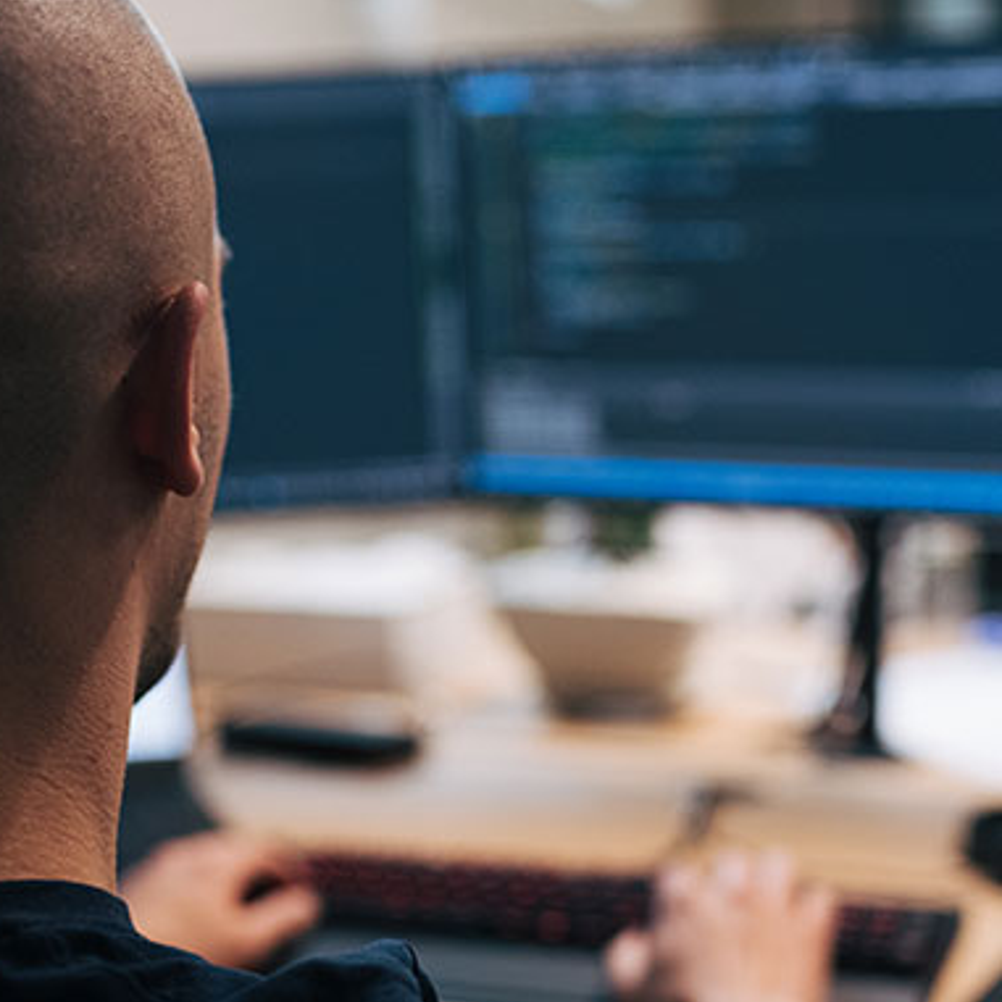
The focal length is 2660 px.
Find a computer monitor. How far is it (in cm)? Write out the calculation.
Pixel: (337, 287)
Endpoints: (327, 77), (348, 503)
Size in the image = sqrt((348 - 327)^2 + (503 - 77)^2) = 427 px
True size ≈ 30.3 cm
Distance = focal length * true size / size in the image = 2660 * 30.3 / 427 = 188.8 cm
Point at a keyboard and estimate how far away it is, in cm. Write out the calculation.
Pixel: (579, 921)
Endpoints: (327, 906), (932, 974)
Size in the image = sqrt((932 - 327)^2 + (974 - 906)^2) = 609 px
True size ≈ 36.0 cm
Distance = focal length * true size / size in the image = 2660 * 36.0 / 609 = 157.2 cm
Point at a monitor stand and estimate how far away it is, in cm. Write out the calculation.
Pixel: (861, 653)
Endpoints: (850, 758), (874, 514)
Size in the image = sqrt((874 - 850)^2 + (758 - 514)^2) = 245 px
True size ≈ 17.8 cm
Distance = focal length * true size / size in the image = 2660 * 17.8 / 245 = 193.3 cm
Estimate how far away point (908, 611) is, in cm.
219.5
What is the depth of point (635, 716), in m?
2.04
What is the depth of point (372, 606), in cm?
212.0
